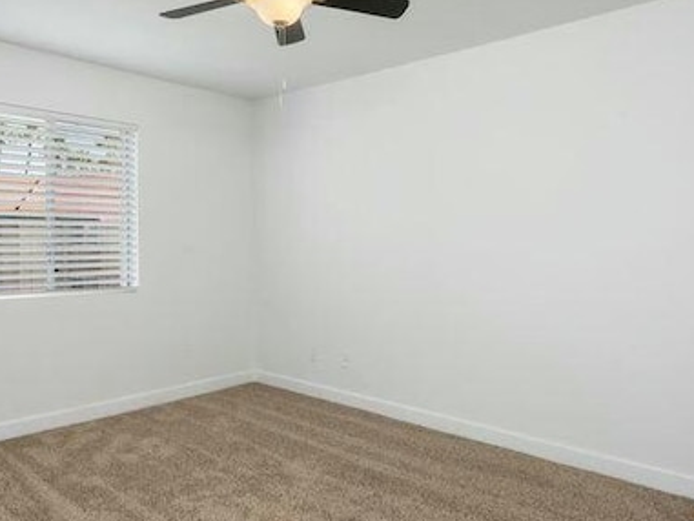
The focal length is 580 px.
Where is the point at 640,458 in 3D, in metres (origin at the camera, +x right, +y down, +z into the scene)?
(1.52, 1.03, 3.12)

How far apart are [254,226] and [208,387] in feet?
4.71

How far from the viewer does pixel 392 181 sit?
416 centimetres

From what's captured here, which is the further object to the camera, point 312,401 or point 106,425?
point 312,401

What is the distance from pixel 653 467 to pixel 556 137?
183 cm

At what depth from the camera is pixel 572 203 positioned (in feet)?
11.0

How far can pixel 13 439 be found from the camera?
352 centimetres

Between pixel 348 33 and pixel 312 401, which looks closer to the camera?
pixel 348 33

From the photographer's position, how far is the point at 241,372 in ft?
16.5

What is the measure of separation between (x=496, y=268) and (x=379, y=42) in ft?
5.12

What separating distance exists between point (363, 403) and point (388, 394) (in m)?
0.24

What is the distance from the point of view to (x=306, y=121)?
4.70m

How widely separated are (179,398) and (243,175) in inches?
76.5

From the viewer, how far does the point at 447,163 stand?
12.7 feet

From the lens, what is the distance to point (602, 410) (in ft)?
10.7

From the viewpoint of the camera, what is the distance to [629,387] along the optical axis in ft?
10.3

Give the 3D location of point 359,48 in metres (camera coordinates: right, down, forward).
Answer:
(0.07, -1.34, 3.69)

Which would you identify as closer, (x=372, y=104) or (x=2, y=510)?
(x=2, y=510)

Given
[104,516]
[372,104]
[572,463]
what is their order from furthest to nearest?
[372,104] → [572,463] → [104,516]

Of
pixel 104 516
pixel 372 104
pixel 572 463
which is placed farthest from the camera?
pixel 372 104

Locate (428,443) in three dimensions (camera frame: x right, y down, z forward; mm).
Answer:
(500, 1139, 3644)

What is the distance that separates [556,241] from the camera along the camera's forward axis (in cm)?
341

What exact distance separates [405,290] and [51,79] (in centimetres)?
277
